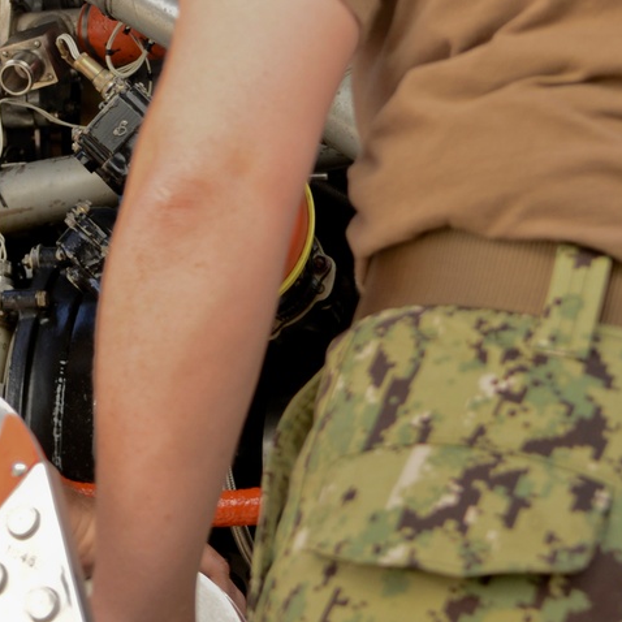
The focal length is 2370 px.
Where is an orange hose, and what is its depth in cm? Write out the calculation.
Pixel: (224, 510)
Endpoints: (65, 482), (259, 510)
Size in the image = √((259 − 65)² + (510 − 482)²) = 196 px
Real size ≈ 14.8 cm
Distance from the camera = focal length × real size ÷ size in the image = 2370 × 14.8 ÷ 196 = 179.0 cm
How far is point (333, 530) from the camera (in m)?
1.148
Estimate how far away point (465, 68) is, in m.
1.195
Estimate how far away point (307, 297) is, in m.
1.898
